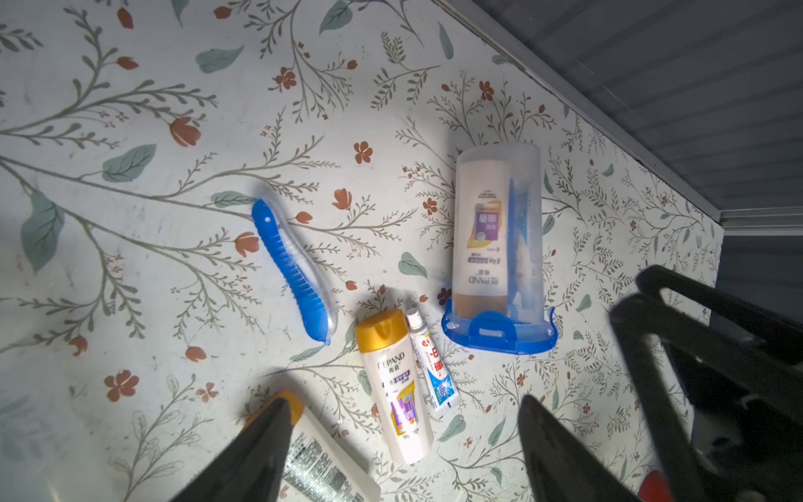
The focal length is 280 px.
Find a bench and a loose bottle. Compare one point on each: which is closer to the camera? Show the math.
Bench: at (129, 108), depth: about 16.6 cm
Loose bottle: at (393, 382), depth: about 22.0 cm
Compare the depths: 16.6 < 22.0
Answer: bench
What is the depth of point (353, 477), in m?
0.213
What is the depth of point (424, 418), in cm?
23.7
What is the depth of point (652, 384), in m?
0.100
